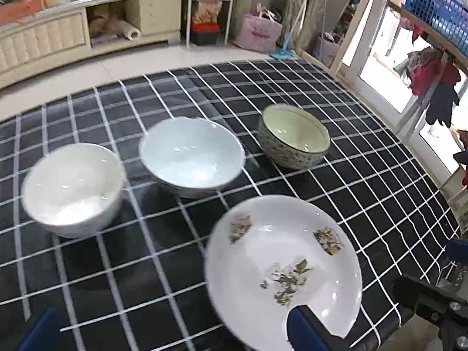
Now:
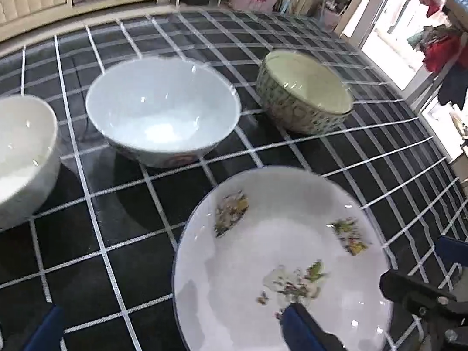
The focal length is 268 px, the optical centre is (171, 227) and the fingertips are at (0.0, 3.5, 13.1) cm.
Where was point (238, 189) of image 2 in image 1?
[244, 211]
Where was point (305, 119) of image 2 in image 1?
[292, 159]
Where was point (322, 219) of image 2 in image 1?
[306, 231]
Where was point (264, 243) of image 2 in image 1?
[264, 247]
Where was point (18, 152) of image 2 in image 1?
[87, 185]
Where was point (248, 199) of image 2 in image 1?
[251, 218]
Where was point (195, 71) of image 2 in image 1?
[213, 128]
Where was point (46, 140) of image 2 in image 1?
[110, 177]
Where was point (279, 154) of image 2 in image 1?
[275, 185]
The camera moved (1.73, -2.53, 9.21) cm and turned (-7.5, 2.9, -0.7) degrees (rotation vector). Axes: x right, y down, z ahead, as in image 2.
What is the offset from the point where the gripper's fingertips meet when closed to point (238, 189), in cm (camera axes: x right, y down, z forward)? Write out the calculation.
In image 1: (244, 211)
Lens distortion: small
Corrected for the turn = (244, 211) rotated by (7.5, -2.9, 0.7) degrees = (231, 177)
Disparity in y = 177 - 189 = -12 px
Pixels from centre = 177 - 227 = -50 px
Depth = (focal length · move down - pixels from centre · move ahead) / disparity = (268 · (-2.53) - (-50) · 9.21) / (-12) = (-678.04 - (-460.5)) / (-12) = -217.54 / (-12) = 18.1 cm
Right of the camera ≈ 4.7 cm
Down from the camera ≈ -2.6 cm
From the fingertips = (right, down, depth) - fingertips = (4.7, -2.6, 18.1) - (0.0, 3.5, 13.1) = (4.7, -6.1, 5.0) cm
If I closed now, would that point be between the fingertips? no
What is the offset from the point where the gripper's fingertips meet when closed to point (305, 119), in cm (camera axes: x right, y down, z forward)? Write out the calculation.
In image 1: (292, 159)
Lens distortion: too large to triangulate
Estimated depth ≈ 21.1 cm
Right of the camera ≈ 12.4 cm
Down from the camera ≈ -10.0 cm
From the fingertips = (right, down, depth) - fingertips = (12.4, -10.0, 21.1) - (0.0, 3.5, 13.1) = (12.4, -13.5, 8.0) cm
If I closed now, would that point be between the fingertips? no
